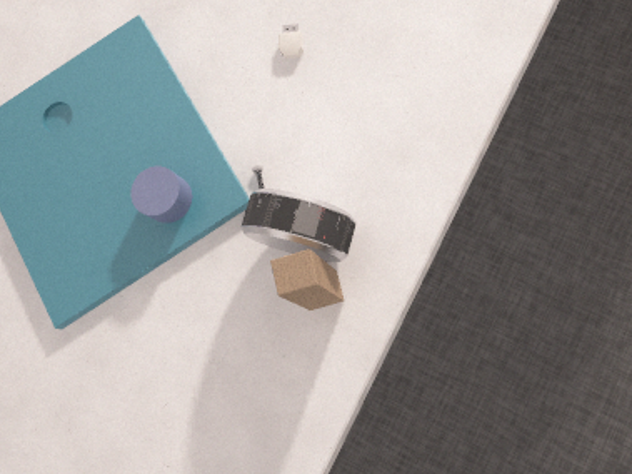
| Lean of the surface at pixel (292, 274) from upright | 90 deg |
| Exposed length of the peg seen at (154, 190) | 28 millimetres |
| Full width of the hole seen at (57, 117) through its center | 30 millimetres |
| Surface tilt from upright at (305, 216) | 69 deg |
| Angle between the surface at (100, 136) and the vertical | 90 deg |
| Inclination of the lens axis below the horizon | 72 deg |
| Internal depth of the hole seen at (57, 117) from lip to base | 6 millimetres |
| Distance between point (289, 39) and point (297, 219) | 198 millimetres |
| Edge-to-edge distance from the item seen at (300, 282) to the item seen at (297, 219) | 5 millimetres |
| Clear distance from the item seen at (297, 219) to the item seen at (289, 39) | 138 millimetres |
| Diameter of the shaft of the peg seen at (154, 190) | 42 millimetres |
